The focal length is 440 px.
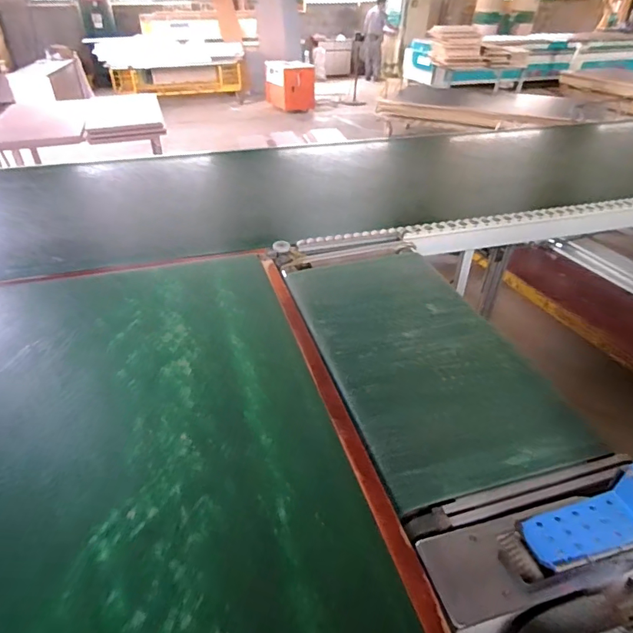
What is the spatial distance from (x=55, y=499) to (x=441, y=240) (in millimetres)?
1515

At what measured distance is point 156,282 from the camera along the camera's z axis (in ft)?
4.489

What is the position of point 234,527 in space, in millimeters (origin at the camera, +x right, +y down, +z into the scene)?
(-144, 370, 755)

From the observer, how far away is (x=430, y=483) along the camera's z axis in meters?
0.836

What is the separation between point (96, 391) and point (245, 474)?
0.439 metres

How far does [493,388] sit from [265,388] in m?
0.533

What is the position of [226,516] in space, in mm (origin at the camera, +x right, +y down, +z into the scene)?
(-160, 358, 770)

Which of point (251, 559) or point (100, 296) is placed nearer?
point (251, 559)

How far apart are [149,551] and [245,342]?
1.810 feet

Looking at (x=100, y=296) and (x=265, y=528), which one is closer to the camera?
(x=265, y=528)

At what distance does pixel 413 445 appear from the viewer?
903 mm

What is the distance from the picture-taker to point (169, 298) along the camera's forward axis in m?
1.299

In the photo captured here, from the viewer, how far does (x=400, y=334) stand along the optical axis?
120.0 cm

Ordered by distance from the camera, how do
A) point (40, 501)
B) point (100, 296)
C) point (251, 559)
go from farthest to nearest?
point (100, 296) → point (40, 501) → point (251, 559)

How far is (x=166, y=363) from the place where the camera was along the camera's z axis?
1.089 m

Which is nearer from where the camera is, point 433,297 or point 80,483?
point 80,483

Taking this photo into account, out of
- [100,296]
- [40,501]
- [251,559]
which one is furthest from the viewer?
[100,296]

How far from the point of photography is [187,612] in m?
0.648

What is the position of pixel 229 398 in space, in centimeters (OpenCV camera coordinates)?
(-20.1, 19.1, 100.4)

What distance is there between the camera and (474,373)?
3.552ft

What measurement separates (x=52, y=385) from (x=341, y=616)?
813 mm

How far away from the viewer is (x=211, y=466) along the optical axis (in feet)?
2.796

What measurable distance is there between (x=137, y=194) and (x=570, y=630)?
220.6cm
